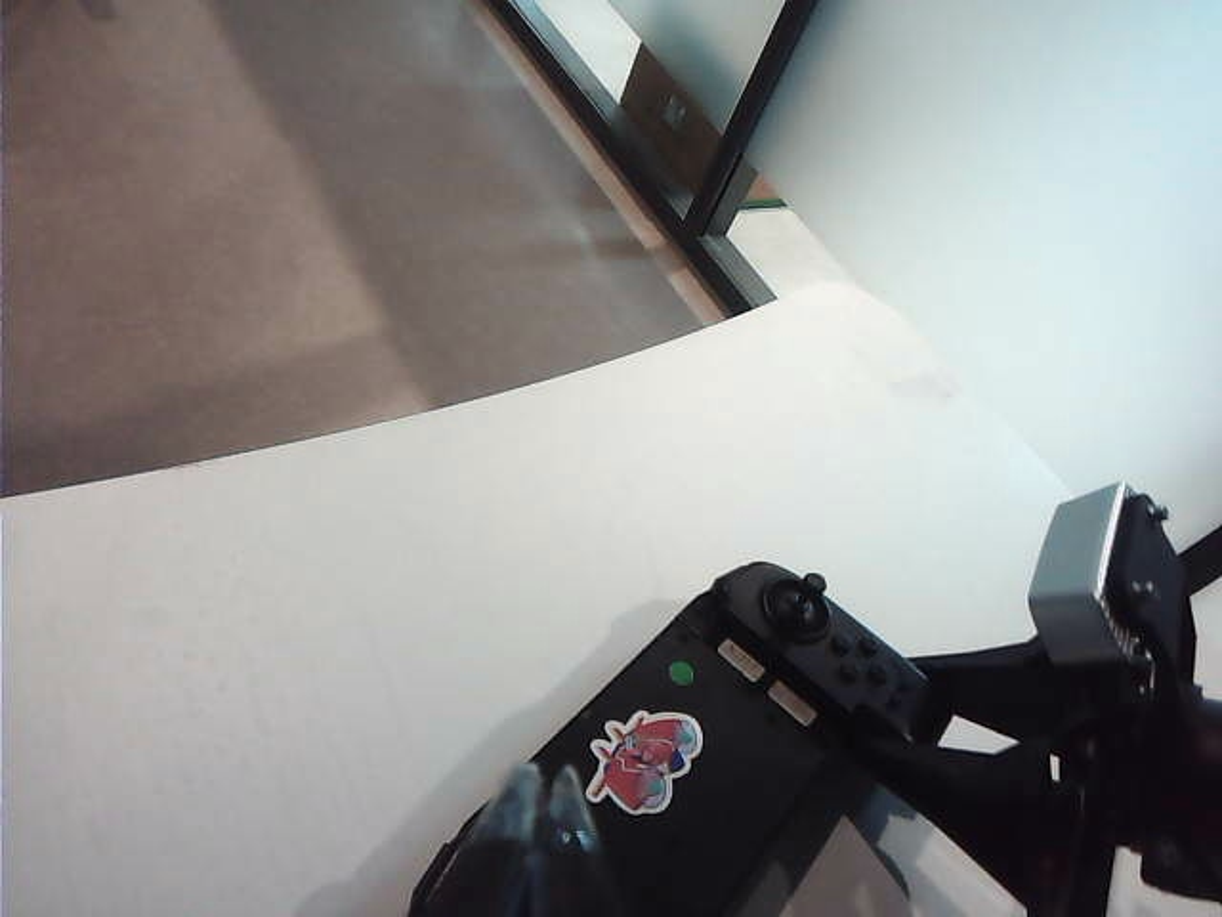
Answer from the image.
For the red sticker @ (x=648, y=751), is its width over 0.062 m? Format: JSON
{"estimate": false}
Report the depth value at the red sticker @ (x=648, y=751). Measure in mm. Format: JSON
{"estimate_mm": 317}
